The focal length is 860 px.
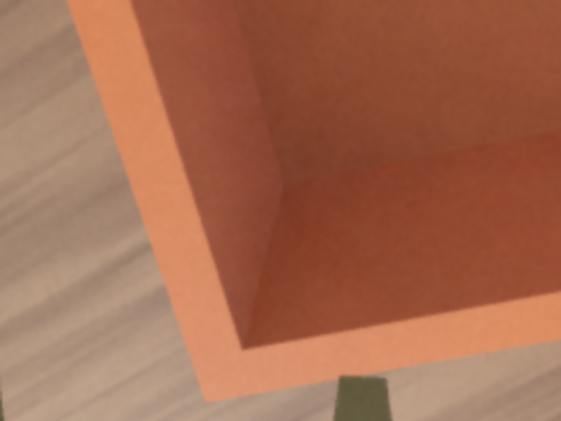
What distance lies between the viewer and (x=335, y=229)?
0.158m

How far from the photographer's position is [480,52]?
0.552 feet

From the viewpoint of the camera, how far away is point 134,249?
0.199 metres

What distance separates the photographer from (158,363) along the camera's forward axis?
0.211 metres

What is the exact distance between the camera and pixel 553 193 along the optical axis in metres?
0.148

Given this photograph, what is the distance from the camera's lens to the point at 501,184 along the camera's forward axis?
0.515ft

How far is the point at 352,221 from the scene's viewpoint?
6.29 inches

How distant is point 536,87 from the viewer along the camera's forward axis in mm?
170
